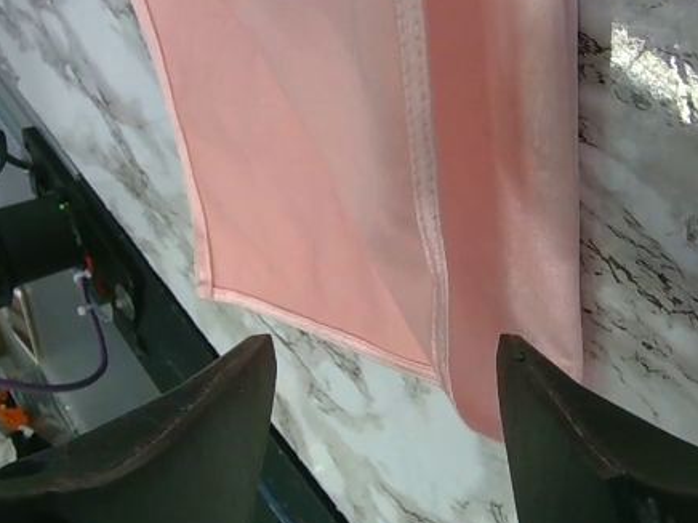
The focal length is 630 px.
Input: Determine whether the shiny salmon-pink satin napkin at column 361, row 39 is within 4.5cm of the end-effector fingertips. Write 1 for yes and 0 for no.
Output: 0
